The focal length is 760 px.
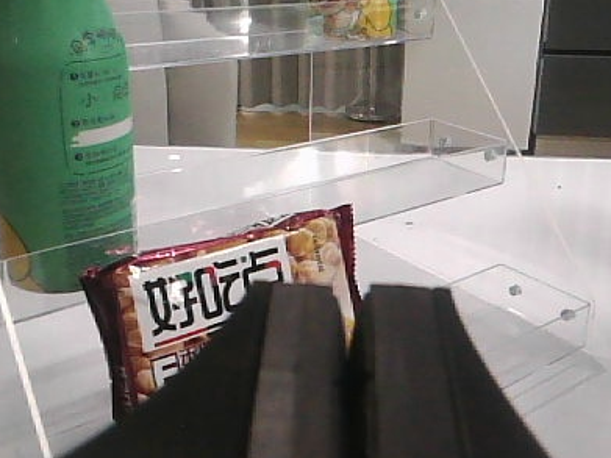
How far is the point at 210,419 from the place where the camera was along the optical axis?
3.24 inches

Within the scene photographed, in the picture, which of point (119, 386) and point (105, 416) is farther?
point (105, 416)

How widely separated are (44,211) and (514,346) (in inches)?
12.61

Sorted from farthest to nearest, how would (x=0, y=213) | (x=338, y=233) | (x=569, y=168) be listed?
(x=569, y=168)
(x=338, y=233)
(x=0, y=213)

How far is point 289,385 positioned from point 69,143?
0.285 meters

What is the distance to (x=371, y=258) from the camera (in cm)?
65.3

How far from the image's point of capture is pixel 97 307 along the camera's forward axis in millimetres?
340

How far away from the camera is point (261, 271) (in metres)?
0.373

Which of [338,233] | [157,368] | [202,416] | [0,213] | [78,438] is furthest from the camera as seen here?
[78,438]

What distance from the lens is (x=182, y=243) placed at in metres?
0.380

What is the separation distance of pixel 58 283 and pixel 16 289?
18mm

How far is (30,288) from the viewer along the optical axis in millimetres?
365

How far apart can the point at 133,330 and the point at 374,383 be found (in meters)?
0.266

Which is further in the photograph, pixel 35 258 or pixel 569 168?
pixel 569 168

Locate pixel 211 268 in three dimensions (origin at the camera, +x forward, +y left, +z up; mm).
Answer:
(359, 43, -18)

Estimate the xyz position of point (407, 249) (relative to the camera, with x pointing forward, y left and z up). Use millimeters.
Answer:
(671, -89, -18)

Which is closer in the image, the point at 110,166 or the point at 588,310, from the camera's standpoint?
the point at 110,166

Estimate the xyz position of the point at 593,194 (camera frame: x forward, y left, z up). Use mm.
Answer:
(798, -305, 36)

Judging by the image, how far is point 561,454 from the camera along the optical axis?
0.422 metres

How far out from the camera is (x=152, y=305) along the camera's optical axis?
1.127ft

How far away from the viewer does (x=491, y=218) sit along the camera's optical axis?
0.740m

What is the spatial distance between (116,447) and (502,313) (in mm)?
515
